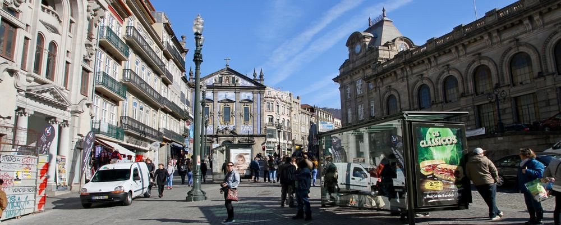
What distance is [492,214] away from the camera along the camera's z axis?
787 centimetres

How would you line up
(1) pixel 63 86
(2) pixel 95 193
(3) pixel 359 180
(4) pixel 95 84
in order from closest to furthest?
(3) pixel 359 180
(2) pixel 95 193
(1) pixel 63 86
(4) pixel 95 84

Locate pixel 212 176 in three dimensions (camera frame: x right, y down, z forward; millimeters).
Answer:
(-4987, 4698, 27625)

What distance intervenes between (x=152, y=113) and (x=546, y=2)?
3181 cm

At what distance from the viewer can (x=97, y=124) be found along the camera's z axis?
23.3m

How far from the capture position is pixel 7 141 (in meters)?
14.9

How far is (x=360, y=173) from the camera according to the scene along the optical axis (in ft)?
31.7

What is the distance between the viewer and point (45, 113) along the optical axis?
57.2 ft

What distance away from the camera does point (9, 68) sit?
14555mm

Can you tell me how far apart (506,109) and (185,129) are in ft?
126

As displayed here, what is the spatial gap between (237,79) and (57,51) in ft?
184

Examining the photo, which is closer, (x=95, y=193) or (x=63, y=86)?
(x=95, y=193)

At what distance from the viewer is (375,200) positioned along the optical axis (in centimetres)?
885

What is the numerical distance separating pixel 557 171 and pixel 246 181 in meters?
21.6

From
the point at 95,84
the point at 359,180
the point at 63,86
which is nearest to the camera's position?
the point at 359,180

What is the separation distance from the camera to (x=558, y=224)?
6703 mm

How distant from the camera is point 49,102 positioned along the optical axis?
17.5m

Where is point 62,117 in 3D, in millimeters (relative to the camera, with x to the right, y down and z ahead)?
(-11032, 270, 18953)

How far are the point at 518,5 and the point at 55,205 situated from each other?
101 feet

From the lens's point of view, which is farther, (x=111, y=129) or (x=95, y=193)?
(x=111, y=129)

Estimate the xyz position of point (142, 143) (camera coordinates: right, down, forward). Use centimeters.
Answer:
(-1177, 260, 3188)

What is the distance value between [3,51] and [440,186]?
53.1 feet

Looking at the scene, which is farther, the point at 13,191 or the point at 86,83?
the point at 86,83
